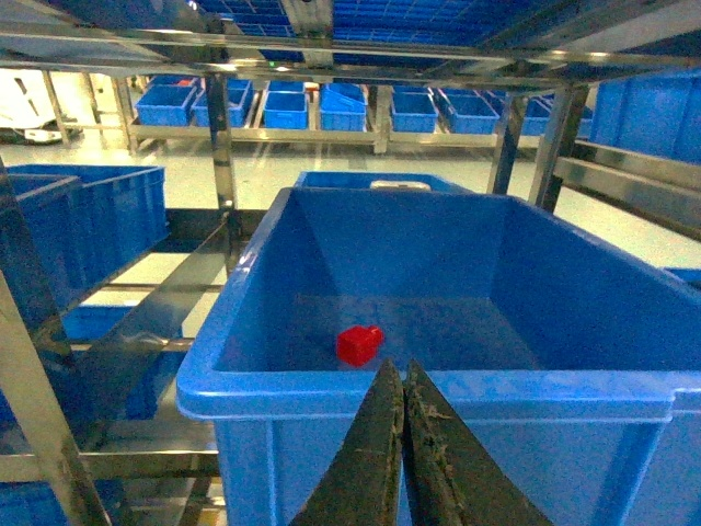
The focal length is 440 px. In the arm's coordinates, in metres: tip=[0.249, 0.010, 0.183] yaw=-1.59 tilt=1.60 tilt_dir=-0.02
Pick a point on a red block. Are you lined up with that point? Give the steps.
Red block: at (359, 345)
Where the gripper would land if lowered vertically: below the picture
Error right in the picture ≈ -0.005 m
Error up in the picture ≈ 0.329 m
Picture right, in the arm's axes = (cos(yaw), sin(yaw)) = (cos(-1.59), sin(-1.59)) = (-0.019, -1.000)
Picture up, in the arm's axes = (-sin(yaw), cos(yaw)) = (1.000, -0.019)
Move = error right × picture right + error up × picture up = -0.005 × (-0.019, -1.000) + 0.329 × (1.000, -0.019) = (0.329, -0.001) m
Target = tip + move = (0.249, 0.010) + (0.329, -0.001) = (0.578, 0.009) m
Length of the move = √(0.329² + (-0.001)²) = 0.329 m
Lined up (within 0.02 m)? 0.329 ≥ 0.02, so no
